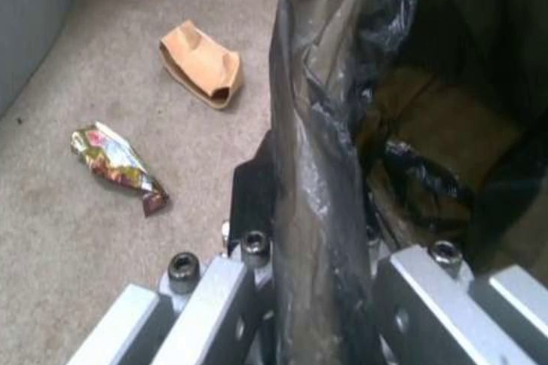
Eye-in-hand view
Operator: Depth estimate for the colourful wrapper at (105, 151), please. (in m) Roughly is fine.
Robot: About 0.60m
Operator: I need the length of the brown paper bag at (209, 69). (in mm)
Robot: About 183mm
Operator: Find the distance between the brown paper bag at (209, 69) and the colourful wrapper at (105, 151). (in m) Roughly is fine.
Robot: About 0.23m
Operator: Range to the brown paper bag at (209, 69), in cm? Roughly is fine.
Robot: About 73cm
